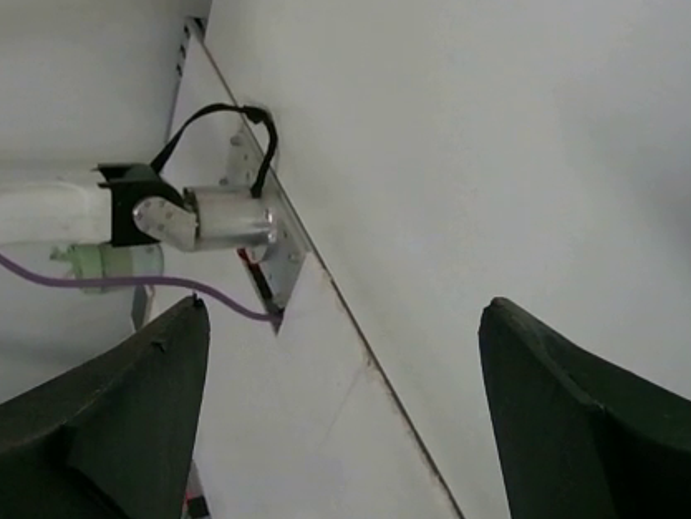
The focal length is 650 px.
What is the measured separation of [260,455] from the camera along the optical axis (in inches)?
29.82

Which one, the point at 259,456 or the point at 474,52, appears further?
the point at 259,456

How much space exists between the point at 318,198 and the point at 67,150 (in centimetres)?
54.4

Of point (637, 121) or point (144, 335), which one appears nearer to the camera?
point (144, 335)

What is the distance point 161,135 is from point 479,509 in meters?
0.768

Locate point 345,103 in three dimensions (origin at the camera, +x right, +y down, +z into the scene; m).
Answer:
(0.000, -0.130, 0.536)

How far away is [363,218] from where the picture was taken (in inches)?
20.86

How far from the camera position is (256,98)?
2.270 feet

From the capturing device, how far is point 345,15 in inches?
20.58

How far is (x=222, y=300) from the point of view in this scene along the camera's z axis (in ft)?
2.582

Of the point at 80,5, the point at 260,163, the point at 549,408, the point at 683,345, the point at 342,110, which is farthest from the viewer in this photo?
the point at 80,5

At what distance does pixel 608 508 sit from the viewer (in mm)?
78

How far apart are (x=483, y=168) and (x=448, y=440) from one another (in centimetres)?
19.3

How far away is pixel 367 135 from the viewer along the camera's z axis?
513mm

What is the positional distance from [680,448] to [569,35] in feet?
1.041

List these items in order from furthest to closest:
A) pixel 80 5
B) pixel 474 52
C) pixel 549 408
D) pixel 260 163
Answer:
pixel 80 5
pixel 260 163
pixel 474 52
pixel 549 408

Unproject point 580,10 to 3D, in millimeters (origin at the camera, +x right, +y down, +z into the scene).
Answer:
(122, -129, 328)

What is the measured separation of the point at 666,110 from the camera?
0.966ft

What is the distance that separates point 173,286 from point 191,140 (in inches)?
9.45

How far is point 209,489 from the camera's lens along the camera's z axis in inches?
36.71

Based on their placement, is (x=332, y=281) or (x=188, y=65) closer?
(x=332, y=281)

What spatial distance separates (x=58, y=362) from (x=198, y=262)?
56.0 centimetres

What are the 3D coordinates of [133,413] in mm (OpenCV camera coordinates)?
(-31, 23, 98)
